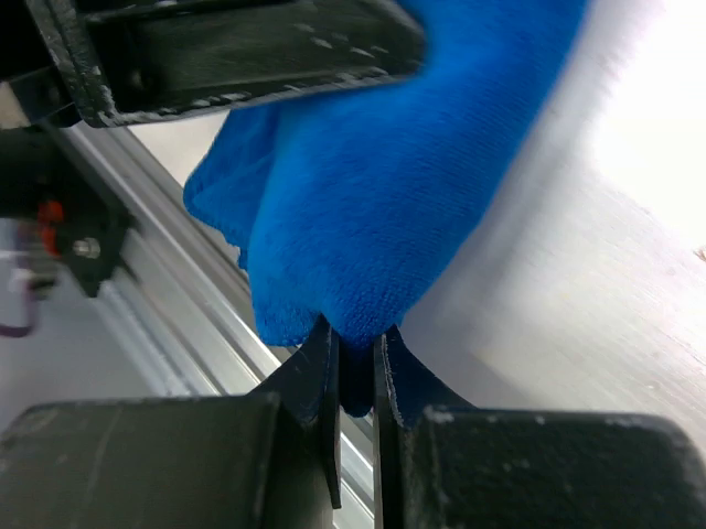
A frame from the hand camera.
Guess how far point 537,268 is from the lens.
141 mm
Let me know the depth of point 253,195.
157 mm
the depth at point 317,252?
117 mm
